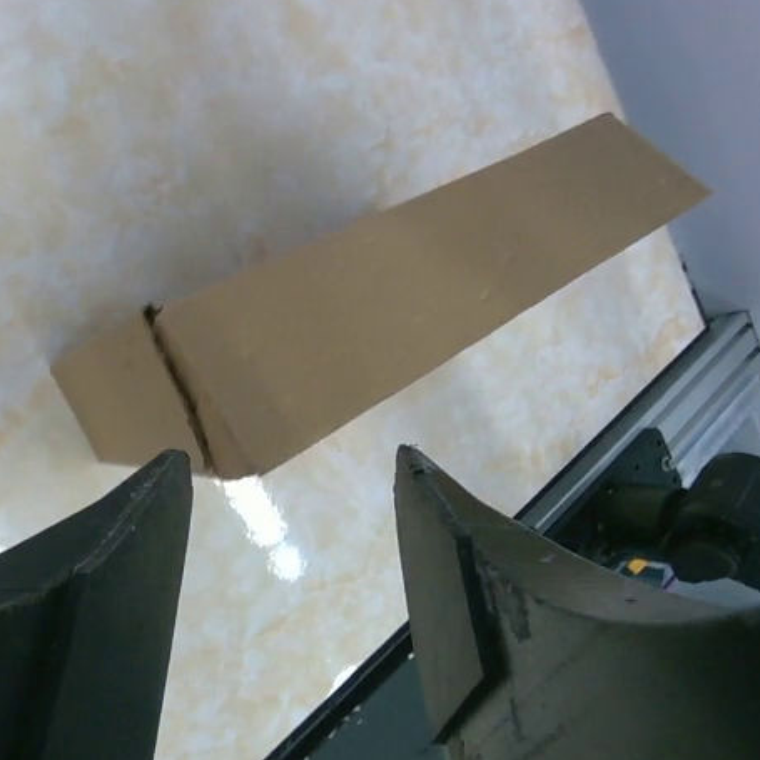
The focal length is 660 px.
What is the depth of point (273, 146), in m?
0.432
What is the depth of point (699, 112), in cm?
62.3
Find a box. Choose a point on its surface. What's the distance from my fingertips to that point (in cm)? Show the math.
Where the fingertips would meet: at (289, 464), depth ≈ 14.9 cm
Box: at (238, 374), depth ≈ 19.6 cm
Ahead = object depth - fingertip depth = 19.6 - 14.9 = 4.7 cm
Right of the fingertips ≈ -1.5 cm
Down from the fingertips ≈ -2.1 cm
Distance = sqrt(ahead^2 + right^2 + down^2) = sqrt(4.7^2 + (-1.5)^2 + (-2.1)^2) = 5.4 cm
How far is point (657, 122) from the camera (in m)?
0.654
